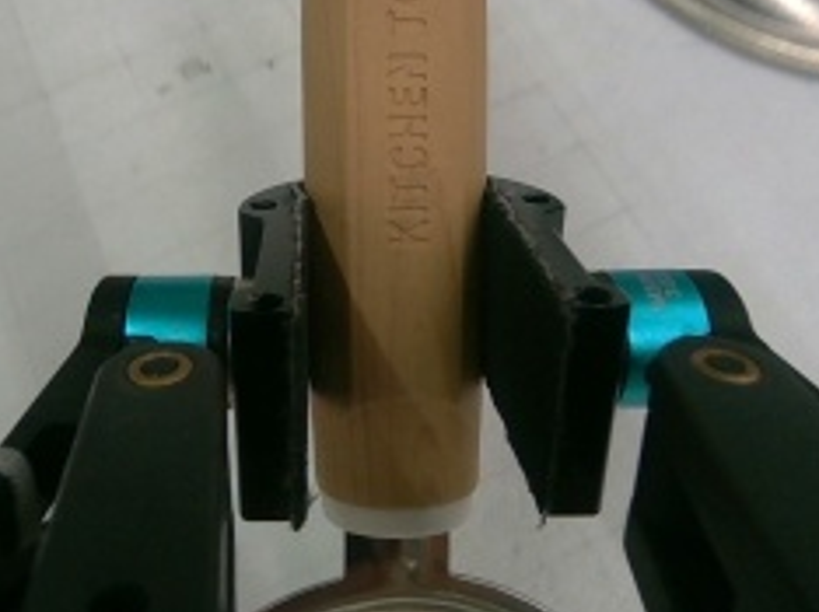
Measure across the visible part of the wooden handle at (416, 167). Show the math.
Actual size ~ 2.2 cm
Edges: (306, 167), (484, 167)
Apparent size = 484 - 306 = 178 px
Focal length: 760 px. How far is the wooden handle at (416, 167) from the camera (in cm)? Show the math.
Depth = focal length * actual size / apparent size = 760 * 2.2 / 178 = 9.4 cm
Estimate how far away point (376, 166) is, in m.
0.091
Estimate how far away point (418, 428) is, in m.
0.094
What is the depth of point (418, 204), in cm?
9.2
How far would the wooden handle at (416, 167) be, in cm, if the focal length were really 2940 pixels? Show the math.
Depth = focal length * actual size / apparent size = 2940 * 2.2 / 178 = 36.3 cm
